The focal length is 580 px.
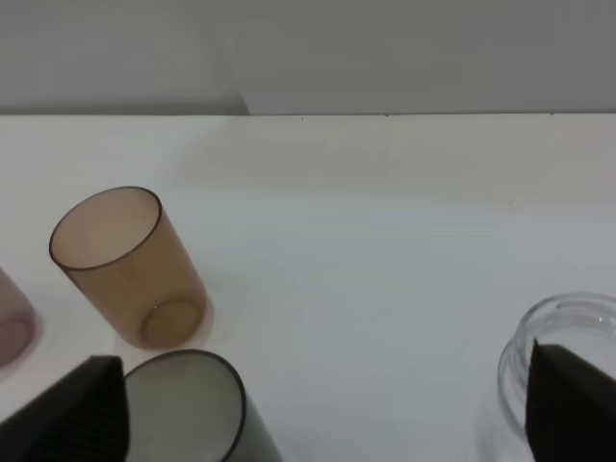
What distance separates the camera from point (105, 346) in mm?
402

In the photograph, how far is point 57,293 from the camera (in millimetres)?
450

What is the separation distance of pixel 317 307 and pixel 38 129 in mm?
419

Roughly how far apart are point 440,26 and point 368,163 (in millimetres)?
117

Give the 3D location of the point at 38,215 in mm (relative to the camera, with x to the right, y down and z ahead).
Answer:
(-239, -18, 524)

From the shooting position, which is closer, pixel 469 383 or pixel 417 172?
pixel 469 383

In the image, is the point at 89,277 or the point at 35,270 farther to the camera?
the point at 35,270

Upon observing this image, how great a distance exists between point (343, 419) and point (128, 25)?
0.41 m

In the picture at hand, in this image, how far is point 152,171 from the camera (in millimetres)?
531

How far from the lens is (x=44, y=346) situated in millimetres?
415

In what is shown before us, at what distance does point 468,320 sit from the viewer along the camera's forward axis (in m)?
0.35

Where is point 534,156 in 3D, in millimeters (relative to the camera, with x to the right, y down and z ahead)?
(175, -60, 447)

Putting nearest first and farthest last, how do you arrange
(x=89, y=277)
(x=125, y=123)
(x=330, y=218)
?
(x=89, y=277), (x=330, y=218), (x=125, y=123)

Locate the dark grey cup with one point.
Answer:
[188, 409]

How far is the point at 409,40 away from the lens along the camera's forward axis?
46.8 centimetres

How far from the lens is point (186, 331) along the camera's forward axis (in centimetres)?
38.4

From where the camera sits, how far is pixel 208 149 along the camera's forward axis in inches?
21.14

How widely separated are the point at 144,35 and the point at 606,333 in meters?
0.46
